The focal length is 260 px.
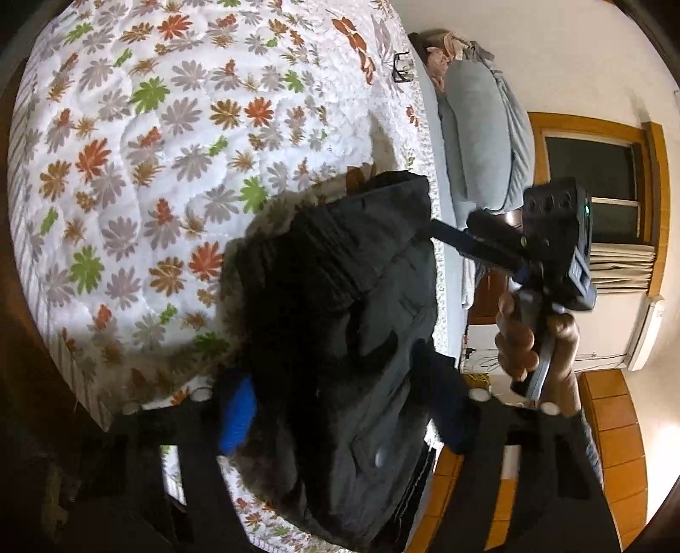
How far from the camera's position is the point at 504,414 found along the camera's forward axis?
0.206ft

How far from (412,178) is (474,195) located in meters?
1.038

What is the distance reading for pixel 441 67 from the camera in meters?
1.118

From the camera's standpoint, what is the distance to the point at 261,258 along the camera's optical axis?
0.090 metres

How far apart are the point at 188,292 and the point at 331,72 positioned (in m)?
0.152

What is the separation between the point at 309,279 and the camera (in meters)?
0.088

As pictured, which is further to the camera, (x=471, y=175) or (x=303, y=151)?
(x=471, y=175)

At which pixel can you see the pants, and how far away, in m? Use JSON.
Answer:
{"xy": [340, 332], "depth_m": 0.087}

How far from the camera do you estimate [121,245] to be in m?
0.060

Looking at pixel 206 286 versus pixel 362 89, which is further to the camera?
pixel 362 89

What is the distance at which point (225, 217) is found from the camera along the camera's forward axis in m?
0.087

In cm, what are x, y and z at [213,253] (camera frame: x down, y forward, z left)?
(-0.9, 8.6, 4.7)

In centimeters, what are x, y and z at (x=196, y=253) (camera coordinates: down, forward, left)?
(-0.9, 8.1, 5.1)

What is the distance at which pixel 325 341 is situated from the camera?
0.085 meters

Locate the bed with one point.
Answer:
(127, 178)

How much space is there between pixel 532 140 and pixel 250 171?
54.49 inches

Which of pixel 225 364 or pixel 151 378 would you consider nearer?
pixel 151 378

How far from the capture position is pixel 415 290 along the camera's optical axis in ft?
0.504

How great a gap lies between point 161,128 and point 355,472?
0.617 ft
